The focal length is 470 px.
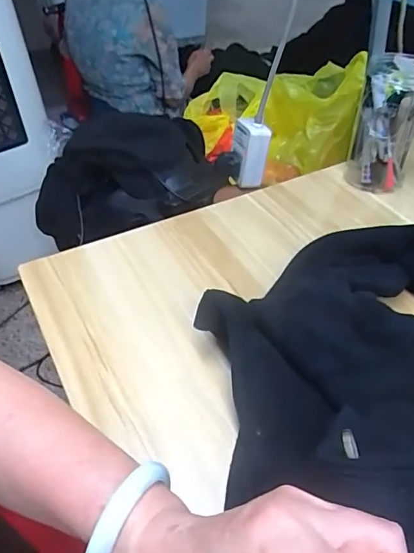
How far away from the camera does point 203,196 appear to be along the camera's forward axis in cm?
73.9

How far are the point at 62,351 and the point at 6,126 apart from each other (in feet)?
3.081

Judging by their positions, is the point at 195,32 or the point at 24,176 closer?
the point at 24,176

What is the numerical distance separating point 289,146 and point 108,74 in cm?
90.7

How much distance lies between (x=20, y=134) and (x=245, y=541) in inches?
49.09

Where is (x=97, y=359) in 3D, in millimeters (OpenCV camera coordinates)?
(-103, 78, 448)

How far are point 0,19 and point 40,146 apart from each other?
277 mm

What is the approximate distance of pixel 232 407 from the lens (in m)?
0.406

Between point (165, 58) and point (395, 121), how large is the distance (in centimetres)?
105.9

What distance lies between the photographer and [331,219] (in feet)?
1.997

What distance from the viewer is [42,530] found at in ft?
2.566

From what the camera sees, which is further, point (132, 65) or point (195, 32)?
point (195, 32)

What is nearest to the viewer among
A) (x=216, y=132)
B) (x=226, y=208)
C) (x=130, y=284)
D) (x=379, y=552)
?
(x=379, y=552)

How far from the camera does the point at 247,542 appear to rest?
0.175 meters

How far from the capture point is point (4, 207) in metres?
1.262

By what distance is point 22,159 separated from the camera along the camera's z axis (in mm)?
1244

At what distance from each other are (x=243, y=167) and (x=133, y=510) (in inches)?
22.54

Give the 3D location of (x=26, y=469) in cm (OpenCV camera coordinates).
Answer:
(-9.6, 10.3, 25.0)

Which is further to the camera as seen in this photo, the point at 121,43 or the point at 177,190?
the point at 121,43

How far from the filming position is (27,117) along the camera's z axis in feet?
4.019

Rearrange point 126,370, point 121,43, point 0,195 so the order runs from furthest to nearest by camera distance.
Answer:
point 121,43 → point 0,195 → point 126,370

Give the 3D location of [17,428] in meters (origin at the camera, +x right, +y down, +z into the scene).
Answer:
(-0.105, 0.084, 0.261)

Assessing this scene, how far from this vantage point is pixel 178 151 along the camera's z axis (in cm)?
81.9
